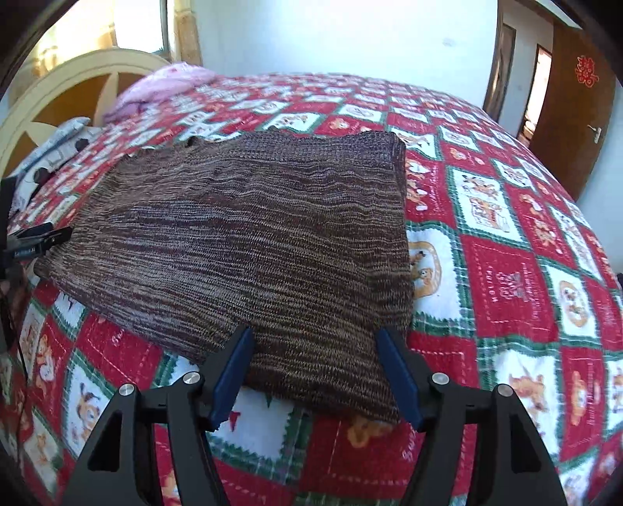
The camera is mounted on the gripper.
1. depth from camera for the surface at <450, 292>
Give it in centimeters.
14.2 centimeters
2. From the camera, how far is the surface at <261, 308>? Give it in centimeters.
12.5 centimeters
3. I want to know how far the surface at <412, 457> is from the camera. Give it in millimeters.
80 millimeters
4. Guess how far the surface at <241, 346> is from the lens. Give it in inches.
3.6 inches
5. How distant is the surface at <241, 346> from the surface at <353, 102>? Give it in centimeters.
51.0 centimeters
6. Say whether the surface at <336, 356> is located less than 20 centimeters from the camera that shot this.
yep
